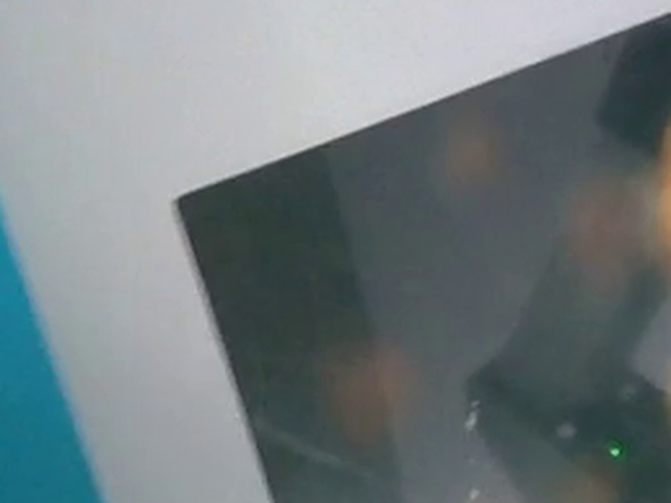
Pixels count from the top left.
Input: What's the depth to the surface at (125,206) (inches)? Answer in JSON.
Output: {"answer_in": 4.4}
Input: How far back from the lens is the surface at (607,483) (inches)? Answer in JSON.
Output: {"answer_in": 6.0}
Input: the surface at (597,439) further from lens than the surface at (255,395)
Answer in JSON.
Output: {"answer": true}
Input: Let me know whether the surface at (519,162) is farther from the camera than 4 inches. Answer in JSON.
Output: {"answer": true}
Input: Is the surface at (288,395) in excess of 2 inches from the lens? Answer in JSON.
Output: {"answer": true}
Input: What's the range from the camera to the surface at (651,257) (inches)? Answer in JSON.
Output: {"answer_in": 6.4}
